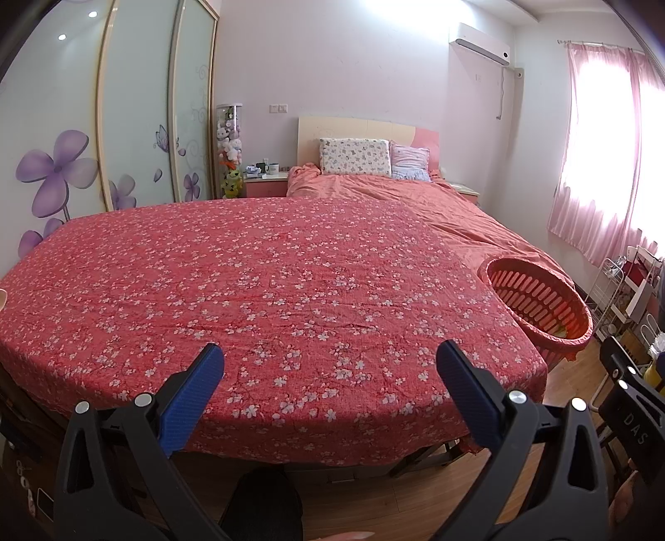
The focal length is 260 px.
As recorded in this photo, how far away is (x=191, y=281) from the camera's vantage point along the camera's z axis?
317 mm

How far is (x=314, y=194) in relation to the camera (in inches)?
64.02

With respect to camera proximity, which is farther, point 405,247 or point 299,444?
point 405,247

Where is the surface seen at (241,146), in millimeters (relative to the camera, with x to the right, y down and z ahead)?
(-868, -1208, 2159)

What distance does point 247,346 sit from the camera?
23.4 centimetres

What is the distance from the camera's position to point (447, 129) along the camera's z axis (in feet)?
7.769

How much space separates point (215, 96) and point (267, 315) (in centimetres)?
266.0

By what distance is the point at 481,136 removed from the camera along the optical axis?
2.418m

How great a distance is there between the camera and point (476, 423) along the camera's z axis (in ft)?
0.217

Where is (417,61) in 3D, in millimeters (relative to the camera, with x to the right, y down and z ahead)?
(921, -2237, 1921)

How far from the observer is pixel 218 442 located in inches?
7.23

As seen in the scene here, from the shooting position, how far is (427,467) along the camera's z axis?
0.683 meters

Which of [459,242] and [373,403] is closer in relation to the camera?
[373,403]

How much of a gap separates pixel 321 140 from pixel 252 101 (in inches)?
32.40

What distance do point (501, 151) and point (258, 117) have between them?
2.954 metres

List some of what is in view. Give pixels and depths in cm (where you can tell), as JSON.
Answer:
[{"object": "cloth", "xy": [258, 291], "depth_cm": 31.0}, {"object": "wardrobe", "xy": [124, 125]}]

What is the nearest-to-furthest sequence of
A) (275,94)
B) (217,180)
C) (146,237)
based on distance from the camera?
1. (146,237)
2. (275,94)
3. (217,180)

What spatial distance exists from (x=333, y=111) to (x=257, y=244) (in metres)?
2.352
